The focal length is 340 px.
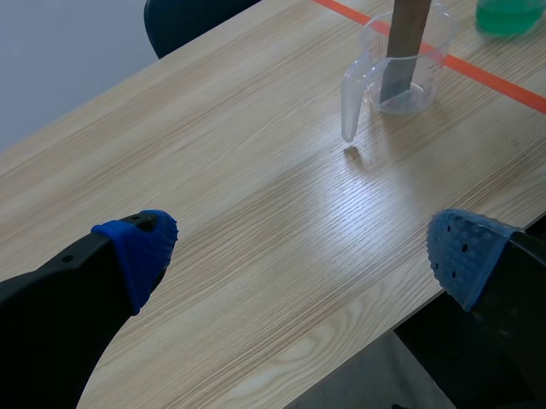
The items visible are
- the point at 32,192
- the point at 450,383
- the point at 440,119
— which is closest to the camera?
the point at 440,119

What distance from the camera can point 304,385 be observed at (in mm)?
269

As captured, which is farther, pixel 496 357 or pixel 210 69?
pixel 210 69

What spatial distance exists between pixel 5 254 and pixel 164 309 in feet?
0.867

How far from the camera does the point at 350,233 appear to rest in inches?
13.02

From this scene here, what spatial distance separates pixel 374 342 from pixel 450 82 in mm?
323

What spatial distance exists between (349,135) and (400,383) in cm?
80.0

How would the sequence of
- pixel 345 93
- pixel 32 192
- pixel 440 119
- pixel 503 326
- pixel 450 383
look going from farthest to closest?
pixel 32 192 → pixel 450 383 → pixel 440 119 → pixel 345 93 → pixel 503 326

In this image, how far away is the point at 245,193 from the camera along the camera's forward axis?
1.279ft

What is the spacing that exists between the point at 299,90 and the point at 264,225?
0.215 meters

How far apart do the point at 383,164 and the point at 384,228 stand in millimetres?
79

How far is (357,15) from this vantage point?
52.8 centimetres

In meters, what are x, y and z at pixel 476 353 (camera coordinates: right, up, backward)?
(0.246, -0.174, -0.406)

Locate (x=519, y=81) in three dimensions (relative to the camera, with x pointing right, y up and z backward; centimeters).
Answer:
(27.7, 14.8, -37.8)

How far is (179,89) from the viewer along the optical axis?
538mm

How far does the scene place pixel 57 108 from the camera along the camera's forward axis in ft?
2.312

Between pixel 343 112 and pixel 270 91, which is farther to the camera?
pixel 270 91

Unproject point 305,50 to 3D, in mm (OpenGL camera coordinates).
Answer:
(46, 246, -511)

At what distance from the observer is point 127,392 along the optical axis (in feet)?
0.983

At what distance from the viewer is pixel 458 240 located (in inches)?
3.78

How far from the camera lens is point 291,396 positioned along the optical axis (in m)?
0.267

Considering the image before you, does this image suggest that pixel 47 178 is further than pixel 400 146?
Yes
